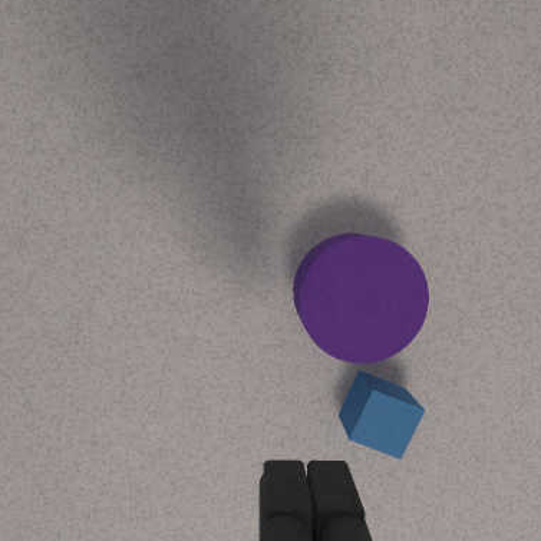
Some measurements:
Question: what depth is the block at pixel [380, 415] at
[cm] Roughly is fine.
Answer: 19

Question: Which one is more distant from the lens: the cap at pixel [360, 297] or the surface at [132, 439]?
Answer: surface at [132, 439]

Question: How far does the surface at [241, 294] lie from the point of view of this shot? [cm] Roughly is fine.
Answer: 20

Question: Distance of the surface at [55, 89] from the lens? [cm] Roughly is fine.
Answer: 19

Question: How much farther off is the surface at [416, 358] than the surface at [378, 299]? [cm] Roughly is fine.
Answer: 3

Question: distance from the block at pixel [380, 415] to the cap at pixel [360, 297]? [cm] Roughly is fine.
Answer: 5

